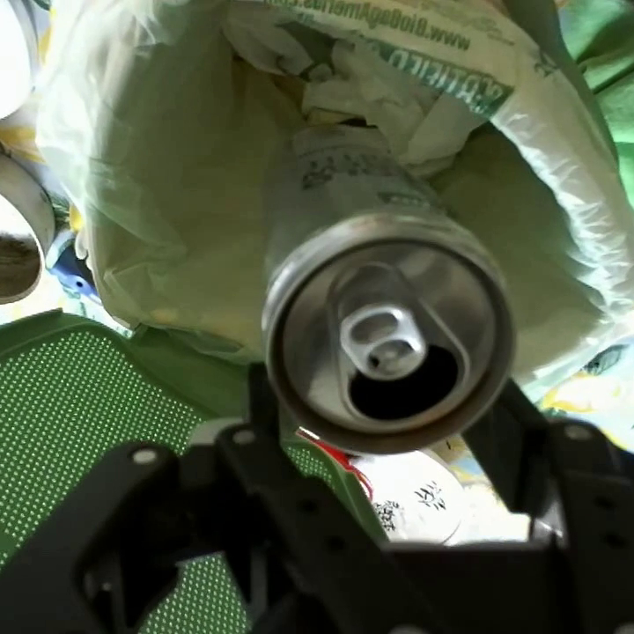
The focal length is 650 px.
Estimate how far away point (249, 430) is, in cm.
12.6
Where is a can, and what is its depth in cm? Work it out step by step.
Location: (388, 333)
Opposite edges: (268, 289), (502, 289)
Apparent size = 502 - 268 = 234 px
Physical size ≈ 5.0 cm
Depth = focal length × physical size / apparent size = 650 × 5.0 / 234 = 13.9 cm
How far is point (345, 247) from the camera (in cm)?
13.6
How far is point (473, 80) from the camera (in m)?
0.249
